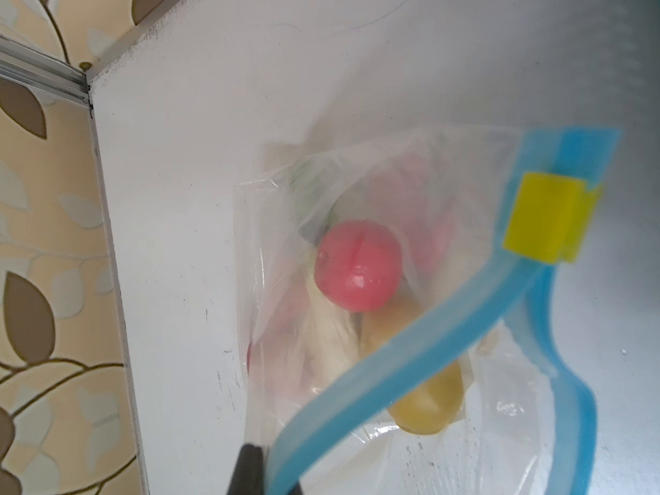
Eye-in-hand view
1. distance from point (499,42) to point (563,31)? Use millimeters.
Roughly 35 mm in a straight line.
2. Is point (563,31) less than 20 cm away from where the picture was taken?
no
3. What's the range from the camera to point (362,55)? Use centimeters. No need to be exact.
Depth: 32 cm.
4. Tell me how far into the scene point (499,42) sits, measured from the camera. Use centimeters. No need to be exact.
29 cm, roughly.
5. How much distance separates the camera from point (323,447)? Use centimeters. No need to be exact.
Estimated at 8 cm.
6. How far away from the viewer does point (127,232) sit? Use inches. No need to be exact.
I'd say 17 in.
